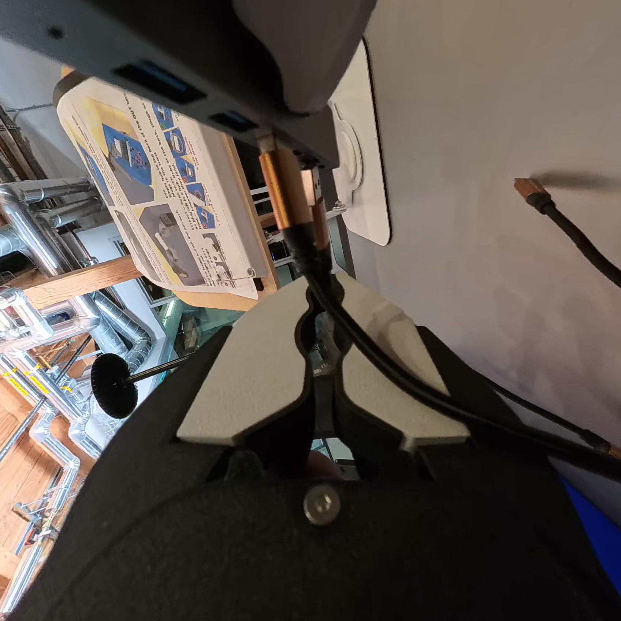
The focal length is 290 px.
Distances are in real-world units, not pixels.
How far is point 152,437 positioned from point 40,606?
0.026 metres

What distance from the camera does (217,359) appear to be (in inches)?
3.31

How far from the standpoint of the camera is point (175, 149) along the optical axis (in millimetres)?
336

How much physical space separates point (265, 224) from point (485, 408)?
8.264 ft

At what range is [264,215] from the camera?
7.953 feet

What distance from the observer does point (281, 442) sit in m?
0.071

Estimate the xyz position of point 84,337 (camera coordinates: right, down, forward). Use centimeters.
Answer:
(-279.2, 31.3, 382.0)

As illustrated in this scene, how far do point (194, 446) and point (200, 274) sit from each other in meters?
0.420

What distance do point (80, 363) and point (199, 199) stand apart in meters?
4.639

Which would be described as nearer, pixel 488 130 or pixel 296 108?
pixel 296 108

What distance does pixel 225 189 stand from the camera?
1.036ft

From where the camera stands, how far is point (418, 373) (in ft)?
0.255

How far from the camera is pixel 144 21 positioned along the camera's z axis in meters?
0.035

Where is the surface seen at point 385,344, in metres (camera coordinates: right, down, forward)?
(0.022, 0.010, 0.087)

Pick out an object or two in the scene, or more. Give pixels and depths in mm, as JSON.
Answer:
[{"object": "grey table", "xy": [506, 62], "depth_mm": 154}, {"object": "copper plug", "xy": [527, 190], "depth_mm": 161}, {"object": "white plate", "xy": [369, 184], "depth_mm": 361}, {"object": "copper-sleeved plug", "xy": [283, 192], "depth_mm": 73}]

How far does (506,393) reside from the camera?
25.2 centimetres

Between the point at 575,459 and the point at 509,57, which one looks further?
the point at 509,57
